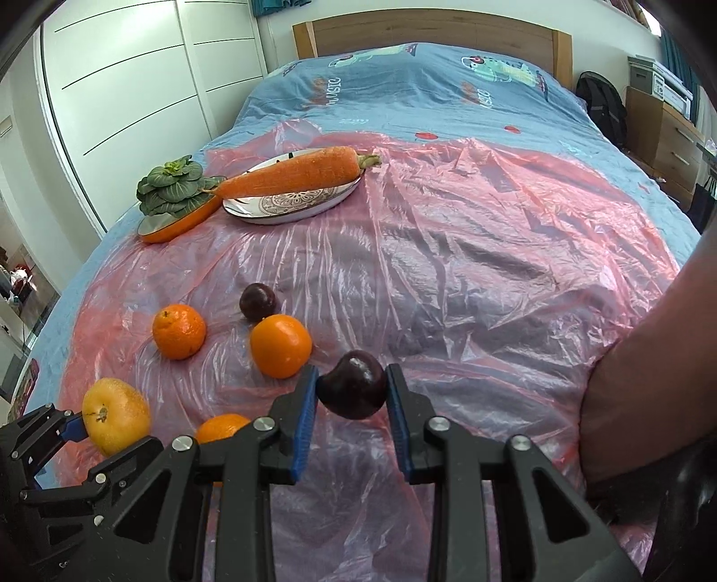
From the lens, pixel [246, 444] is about 6.8cm away.
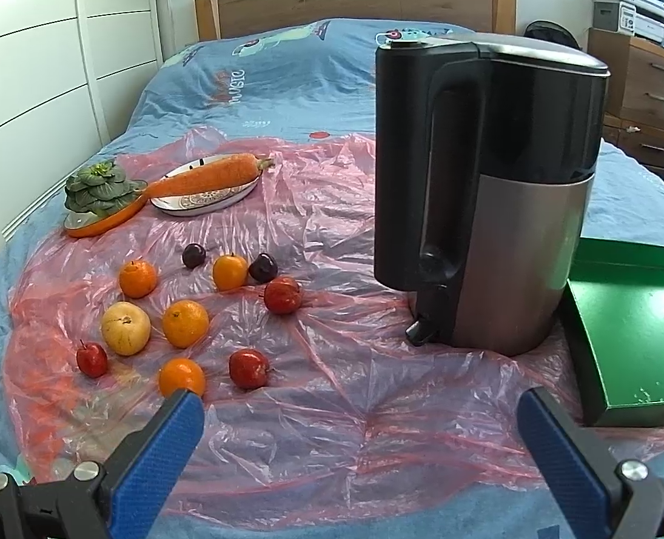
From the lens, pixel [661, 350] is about 24.1cm away.
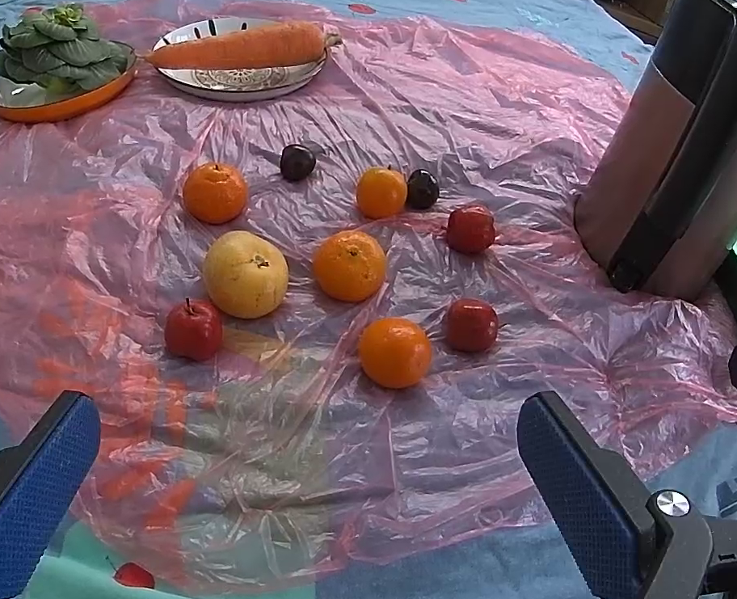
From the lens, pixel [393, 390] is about 27.2cm away.
